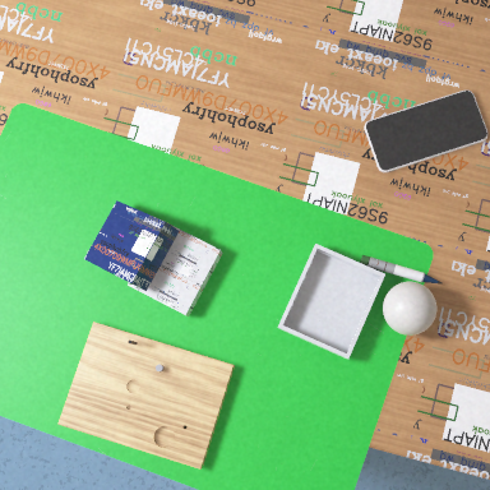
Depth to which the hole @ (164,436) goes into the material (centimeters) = 0.6
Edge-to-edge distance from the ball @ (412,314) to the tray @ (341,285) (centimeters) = 1.1
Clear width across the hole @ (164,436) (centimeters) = 2.6
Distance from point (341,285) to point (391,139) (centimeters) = 20.4
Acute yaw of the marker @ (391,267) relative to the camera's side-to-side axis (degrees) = 18
